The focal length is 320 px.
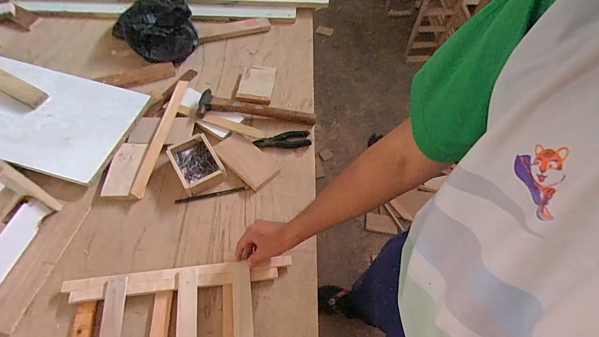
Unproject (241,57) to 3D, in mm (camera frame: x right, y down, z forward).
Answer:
(-179, -343, 974)

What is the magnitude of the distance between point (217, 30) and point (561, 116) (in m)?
1.022

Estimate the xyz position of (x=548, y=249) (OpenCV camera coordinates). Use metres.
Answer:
(0.159, 0.052, 0.201)

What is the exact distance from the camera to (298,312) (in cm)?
59.6

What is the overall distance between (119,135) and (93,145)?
6.2 centimetres

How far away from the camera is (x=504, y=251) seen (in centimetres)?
23.8

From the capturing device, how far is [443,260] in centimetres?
31.7

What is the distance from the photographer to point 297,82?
91.9 centimetres

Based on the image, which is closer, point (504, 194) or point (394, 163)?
point (504, 194)

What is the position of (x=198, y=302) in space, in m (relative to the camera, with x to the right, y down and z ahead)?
(-0.187, 0.250, 0.587)

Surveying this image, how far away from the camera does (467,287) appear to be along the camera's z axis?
0.277 meters

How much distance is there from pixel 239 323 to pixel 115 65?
79.6 centimetres

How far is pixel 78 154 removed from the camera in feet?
2.401

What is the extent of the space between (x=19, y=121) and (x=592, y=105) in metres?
1.022

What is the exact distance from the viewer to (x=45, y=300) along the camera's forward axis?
1.951 ft

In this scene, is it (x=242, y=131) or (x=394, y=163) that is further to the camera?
(x=242, y=131)

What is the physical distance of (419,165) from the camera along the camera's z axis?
0.410 meters

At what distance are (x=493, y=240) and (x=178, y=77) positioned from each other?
904 millimetres

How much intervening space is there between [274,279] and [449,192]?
41.6 centimetres

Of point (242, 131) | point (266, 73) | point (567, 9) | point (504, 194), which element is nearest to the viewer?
point (567, 9)

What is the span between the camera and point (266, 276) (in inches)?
24.27

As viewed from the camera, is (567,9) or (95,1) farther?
(95,1)

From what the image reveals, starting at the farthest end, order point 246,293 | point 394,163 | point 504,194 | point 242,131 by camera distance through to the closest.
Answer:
point 242,131
point 246,293
point 394,163
point 504,194
